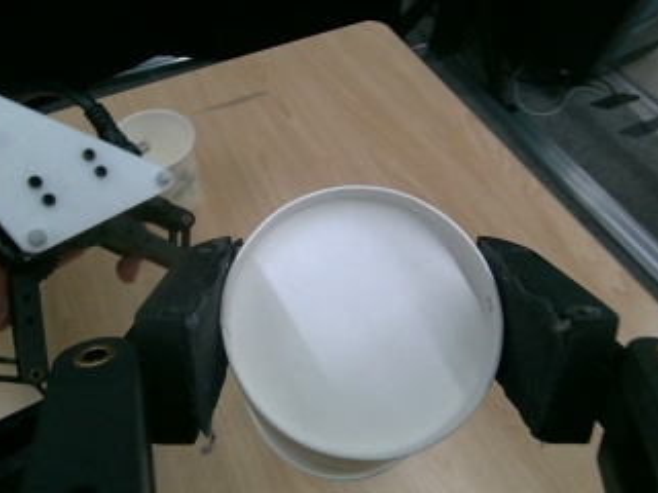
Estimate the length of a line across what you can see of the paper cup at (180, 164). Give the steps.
Physical span ≈ 8.5 cm
Opposite edges: (147, 111), (198, 193)
Span in the image = √((198 - 147)² + (193 - 111)²) = 97 px
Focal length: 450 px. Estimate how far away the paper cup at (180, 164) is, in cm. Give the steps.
Distance from the camera = focal length × physical span / span in the image = 450 × 8.5 / 97 = 39.4 cm
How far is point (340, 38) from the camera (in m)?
0.587
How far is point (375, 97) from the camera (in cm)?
53.0
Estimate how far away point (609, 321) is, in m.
0.067
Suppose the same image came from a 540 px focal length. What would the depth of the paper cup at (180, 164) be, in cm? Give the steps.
Distance from the camera = focal length × physical span / span in the image = 540 × 8.5 / 97 = 47.3 cm
